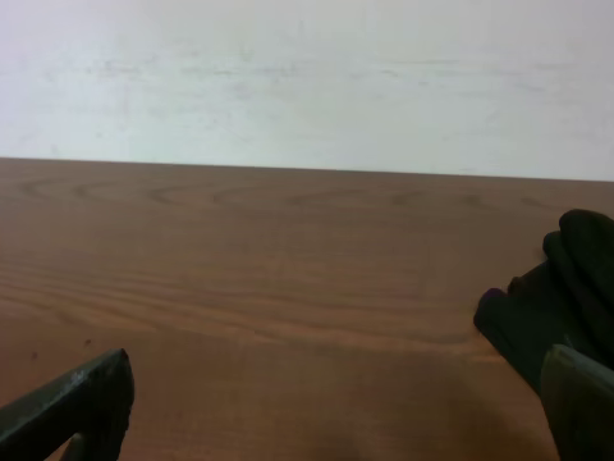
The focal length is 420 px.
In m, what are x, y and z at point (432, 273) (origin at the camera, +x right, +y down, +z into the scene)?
(0.123, 0.042, 0.397)

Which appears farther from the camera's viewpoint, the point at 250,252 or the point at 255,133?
the point at 255,133

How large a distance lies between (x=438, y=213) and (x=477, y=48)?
0.695ft

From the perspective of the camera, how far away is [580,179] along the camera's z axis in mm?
557

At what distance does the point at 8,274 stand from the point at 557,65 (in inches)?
25.94

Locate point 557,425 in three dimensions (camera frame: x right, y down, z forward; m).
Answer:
(0.054, 0.042, 0.086)

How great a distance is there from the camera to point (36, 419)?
0.068 meters

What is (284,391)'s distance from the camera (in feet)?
0.957

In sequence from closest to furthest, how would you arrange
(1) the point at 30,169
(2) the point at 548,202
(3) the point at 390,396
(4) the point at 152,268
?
(3) the point at 390,396 < (4) the point at 152,268 < (2) the point at 548,202 < (1) the point at 30,169

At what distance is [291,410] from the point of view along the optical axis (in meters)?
0.278

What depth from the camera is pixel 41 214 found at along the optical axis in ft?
1.755

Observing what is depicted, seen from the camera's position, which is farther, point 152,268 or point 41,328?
point 152,268

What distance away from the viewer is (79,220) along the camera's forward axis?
0.518 meters

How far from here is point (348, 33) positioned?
0.515 metres

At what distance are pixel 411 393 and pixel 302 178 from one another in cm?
37.1

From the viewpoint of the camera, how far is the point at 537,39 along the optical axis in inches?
19.00

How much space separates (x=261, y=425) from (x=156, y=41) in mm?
507
